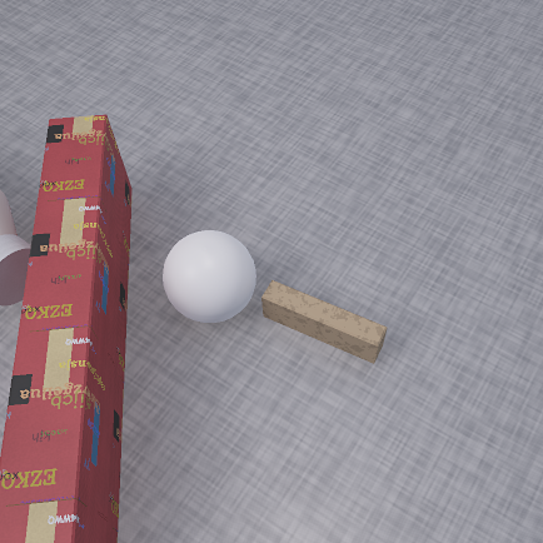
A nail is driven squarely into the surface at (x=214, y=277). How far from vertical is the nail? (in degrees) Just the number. 36
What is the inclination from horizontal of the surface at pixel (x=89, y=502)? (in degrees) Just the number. 90
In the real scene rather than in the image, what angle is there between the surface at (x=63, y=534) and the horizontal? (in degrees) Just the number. 0
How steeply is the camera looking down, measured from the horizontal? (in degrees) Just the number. 56
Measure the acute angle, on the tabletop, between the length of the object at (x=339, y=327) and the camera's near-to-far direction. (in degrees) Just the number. 59
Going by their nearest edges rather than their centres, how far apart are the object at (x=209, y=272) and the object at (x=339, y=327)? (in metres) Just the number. 0.004
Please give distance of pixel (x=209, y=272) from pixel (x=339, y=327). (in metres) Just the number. 0.062
